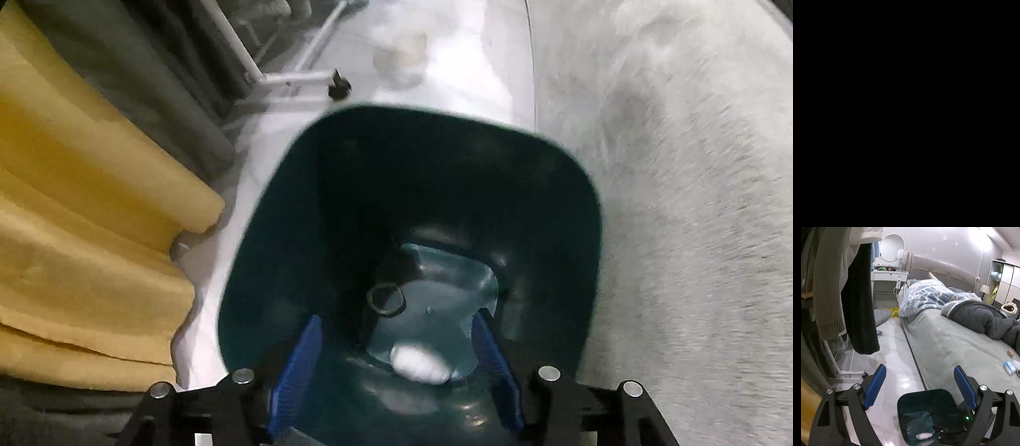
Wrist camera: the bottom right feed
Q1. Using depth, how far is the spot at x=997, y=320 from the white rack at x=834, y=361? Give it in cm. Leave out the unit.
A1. 105.3

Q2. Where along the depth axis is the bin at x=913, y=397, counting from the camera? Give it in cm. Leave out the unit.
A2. 36.4

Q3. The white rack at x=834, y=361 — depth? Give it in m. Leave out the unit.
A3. 0.503

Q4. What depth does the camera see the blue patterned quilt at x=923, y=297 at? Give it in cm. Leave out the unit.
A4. 76.6

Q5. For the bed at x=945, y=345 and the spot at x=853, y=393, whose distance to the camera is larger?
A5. bed at x=945, y=345

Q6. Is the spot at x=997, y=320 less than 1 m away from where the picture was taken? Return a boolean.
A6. True

